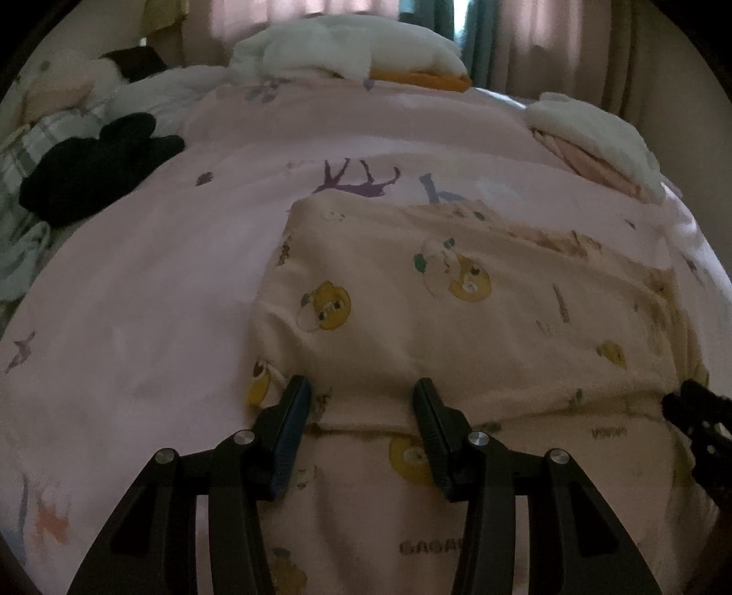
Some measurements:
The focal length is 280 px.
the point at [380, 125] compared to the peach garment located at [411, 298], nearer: the peach garment located at [411, 298]
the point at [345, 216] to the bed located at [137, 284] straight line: 6.1 in
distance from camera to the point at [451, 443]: 3.0 in
